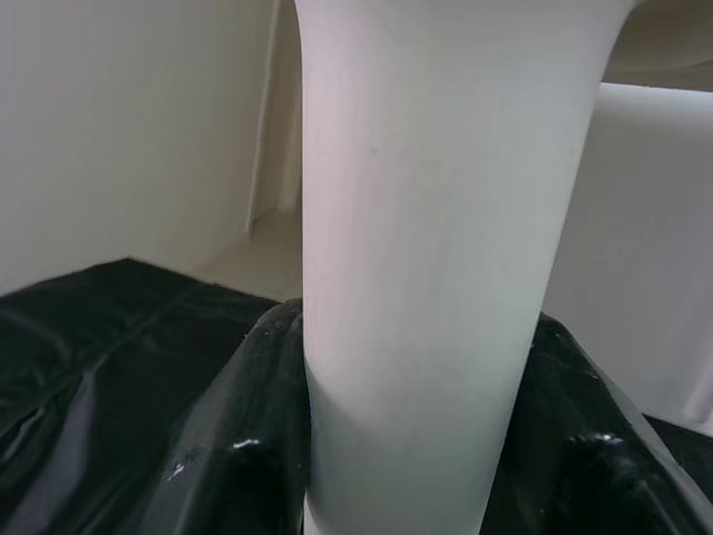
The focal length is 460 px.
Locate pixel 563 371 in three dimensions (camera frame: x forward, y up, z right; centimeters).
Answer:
(6.6, -1.5, 3.0)

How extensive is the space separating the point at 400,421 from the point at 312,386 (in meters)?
0.014

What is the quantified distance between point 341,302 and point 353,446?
0.073ft

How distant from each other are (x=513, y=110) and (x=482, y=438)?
4.6 centimetres

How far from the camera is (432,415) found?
6.2 cm

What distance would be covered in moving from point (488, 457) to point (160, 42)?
0.874 m

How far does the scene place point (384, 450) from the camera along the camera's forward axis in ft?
0.211

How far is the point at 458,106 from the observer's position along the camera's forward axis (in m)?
0.052

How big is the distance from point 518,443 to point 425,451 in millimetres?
17

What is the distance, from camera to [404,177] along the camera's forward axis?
2.12 inches

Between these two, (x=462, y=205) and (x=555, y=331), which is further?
(x=555, y=331)

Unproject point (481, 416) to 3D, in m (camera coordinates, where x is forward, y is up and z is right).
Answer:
(0.065, -0.021, 0.017)

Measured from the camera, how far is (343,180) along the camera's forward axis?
0.057 m

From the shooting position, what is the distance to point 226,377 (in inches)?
2.64

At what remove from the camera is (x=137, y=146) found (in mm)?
782

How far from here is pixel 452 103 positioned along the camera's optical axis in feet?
0.169

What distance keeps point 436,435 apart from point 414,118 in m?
0.042

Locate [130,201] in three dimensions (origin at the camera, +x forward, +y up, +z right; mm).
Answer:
(803, 123, -411)

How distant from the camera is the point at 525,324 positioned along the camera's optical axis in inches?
2.48
